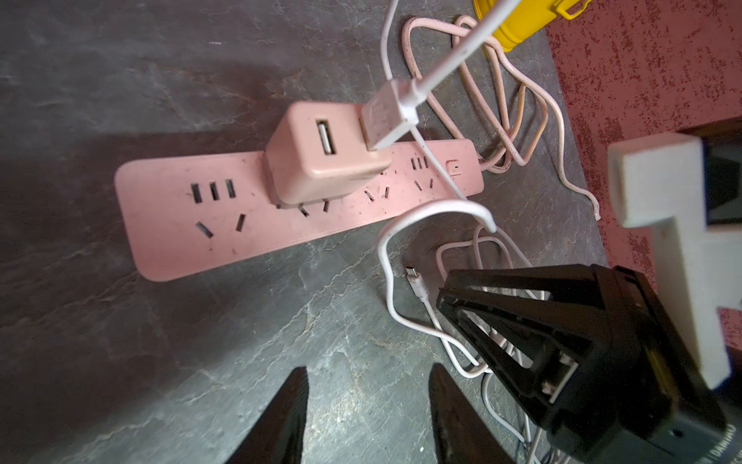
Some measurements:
(1) What lateral direction should the gripper take to retreat from the pink charger at pixel (321,161)?
Solution: right
(2) Is the pink power strip at pixel (225,225) outside the sphere of radius 50 mm centered on the gripper fingertips?
Solution: yes
